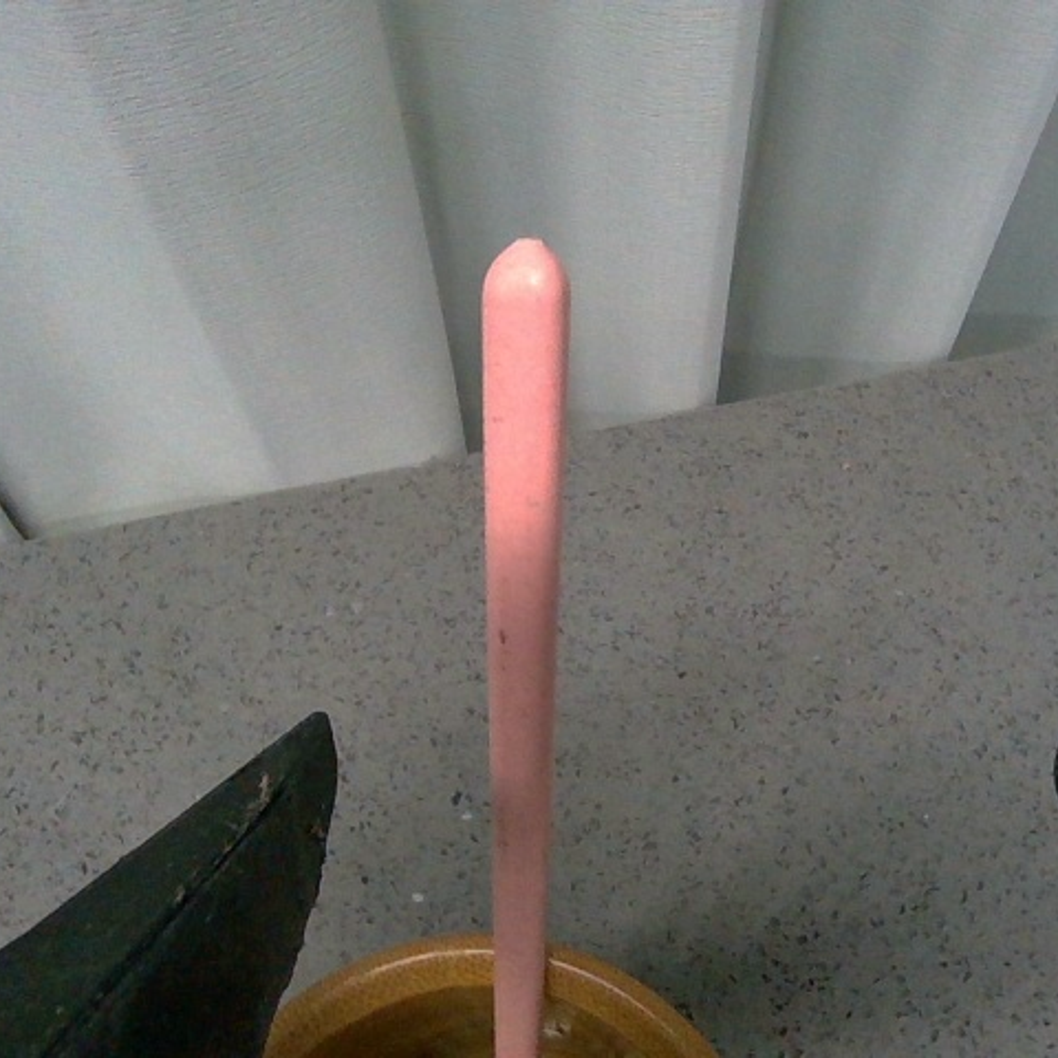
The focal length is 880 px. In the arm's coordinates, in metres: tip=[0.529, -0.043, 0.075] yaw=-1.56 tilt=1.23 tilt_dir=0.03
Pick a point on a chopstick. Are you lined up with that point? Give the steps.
Chopstick: pixel (523, 620)
Spot straight below the gripper: (661, 1040)
Offset right in the picture ~ -0.016 m
Offset up in the picture ~ 0.004 m
Picture right, in the arm's axes = (cos(yaw), sin(yaw)) = (cos(-1.56), sin(-1.56)) = (0.011, -1.000)
Picture up, in the arm's axes = (-sin(yaw), cos(yaw)) = (1.000, 0.011)
Move = offset right * picture right + offset up * picture up = -0.016 * (0.011, -1.000) + 0.004 * (1.000, 0.011) = (0.004, 0.016) m
Goal = tip + move = (0.529, -0.043) + (0.004, 0.016) = (0.533, -0.027) m
Distance to move = sqrt(0.004**2 + 0.016**2) = 0.016 m
Lined up (within 0.02 m)? 0.016 < 0.02, so yes
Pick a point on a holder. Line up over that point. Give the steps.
Holder: pixel (455, 1012)
Spot straight below the gripper: (661, 1040)
Offset right in the picture ~ -0.031 m
Offset up in the picture ~ -0.020 m (measured parallel to the ground, though from here the point appears above the landing spot)
Picture right, in the arm's axes = (cos(yaw), sin(yaw)) = (cos(-1.56), sin(-1.56)) = (0.011, -1.000)
Picture up, in the arm's axes = (-sin(yaw), cos(yaw)) = (1.000, 0.011)
Move = offset right * picture right + offset up * picture up = -0.031 * (0.011, -1.000) + (-0.020) * (1.000, 0.011) = (-0.020, 0.031) m
Goal = tip + move = (0.529, -0.043) + (-0.020, 0.031) = (0.509, -0.012) m
Distance to move = sqrt((-0.020)**2 + 0.031**2) = 0.037 m
Lined up before moving (within 0.02 m)? 0.037 >= 0.02, so no
